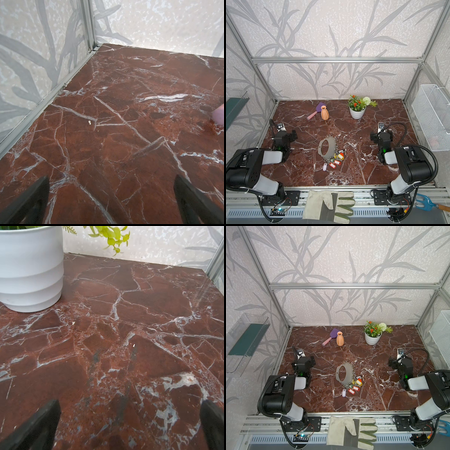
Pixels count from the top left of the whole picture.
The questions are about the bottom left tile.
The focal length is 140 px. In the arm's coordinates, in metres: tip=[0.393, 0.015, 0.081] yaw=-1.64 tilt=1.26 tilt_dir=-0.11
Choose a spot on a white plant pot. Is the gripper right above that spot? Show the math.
White plant pot: pixel (18, 270)
Where the gripper would land: (117, 431)
Offset right in the picture ≈ -0.128 m
Offset up in the picture ≈ 0.130 m
Picture right, in the arm's axes = (cos(yaw), sin(yaw)) = (cos(-1.64), sin(-1.64)) = (-0.069, -0.998)
Picture up, in the arm's axes = (-sin(yaw), cos(yaw)) = (0.998, -0.069)
Move = offset right × picture right + offset up × picture up = -0.128 × (-0.069, -0.998) + 0.130 × (0.998, -0.069) = (0.139, 0.119) m
Goal = tip + move = (0.393, 0.015) + (0.139, 0.119) = (0.532, 0.134) m
Distance to move = √(0.139² + 0.119²) = 0.183 m
Lined up (within 0.02 m)? 0.183 ≥ 0.02, so no
